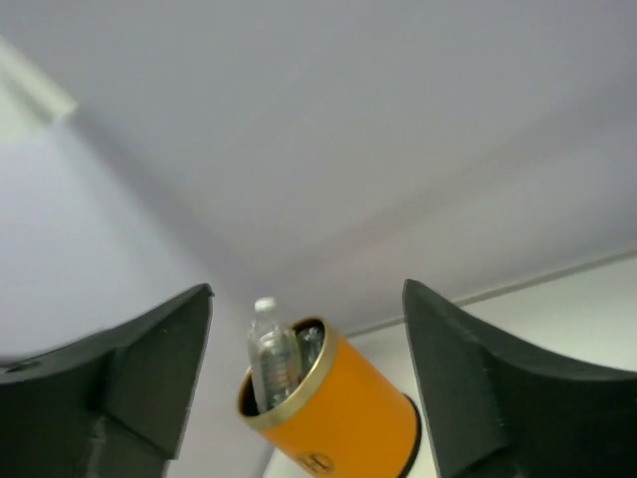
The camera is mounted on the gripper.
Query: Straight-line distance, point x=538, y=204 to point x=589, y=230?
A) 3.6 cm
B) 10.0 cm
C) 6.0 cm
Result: B)
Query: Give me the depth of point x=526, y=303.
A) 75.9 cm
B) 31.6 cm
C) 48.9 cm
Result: A)
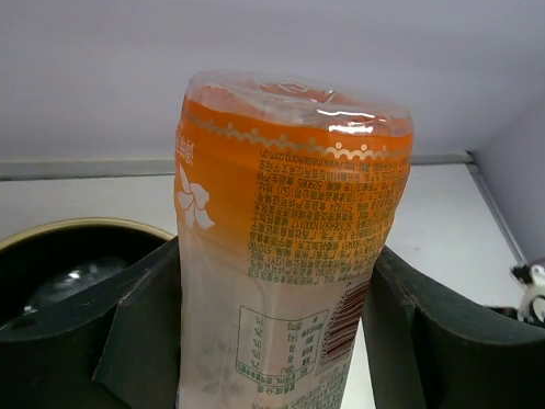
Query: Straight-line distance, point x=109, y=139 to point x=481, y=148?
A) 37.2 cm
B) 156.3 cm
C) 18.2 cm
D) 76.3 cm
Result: D)
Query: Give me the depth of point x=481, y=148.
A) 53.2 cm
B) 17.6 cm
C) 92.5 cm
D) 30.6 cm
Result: C)
